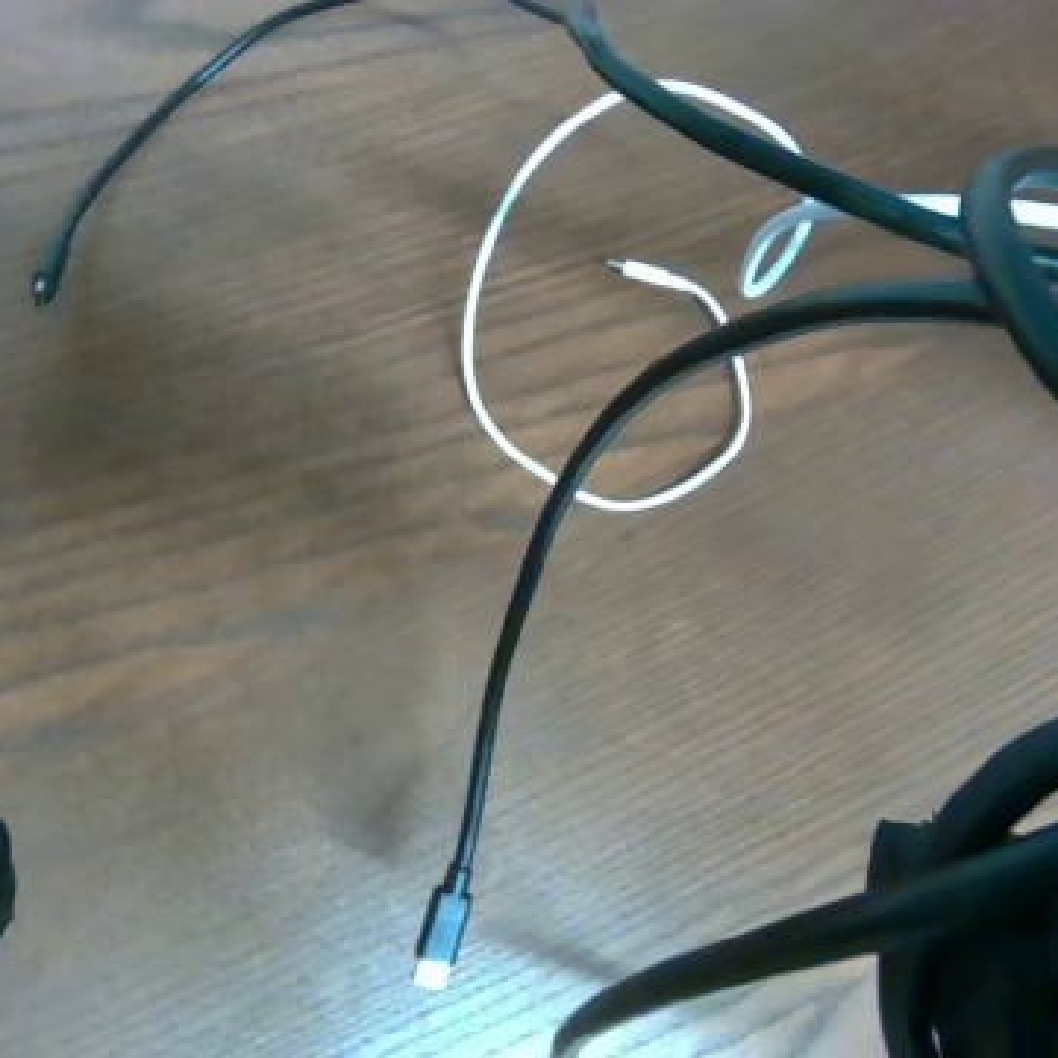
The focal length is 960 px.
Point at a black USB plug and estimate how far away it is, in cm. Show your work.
Pixel: (448, 912)
Endpoints: (428, 989), (458, 870)
Apparent size = sqrt((458 - 428)**2 + (989 - 870)**2) = 123 px
True size ~ 3.6 cm
Distance = focal length * true size / apparent size = 960 * 3.6 / 123 = 28.1 cm
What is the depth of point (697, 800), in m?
0.32
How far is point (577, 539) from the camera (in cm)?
33.6
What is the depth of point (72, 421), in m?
0.32
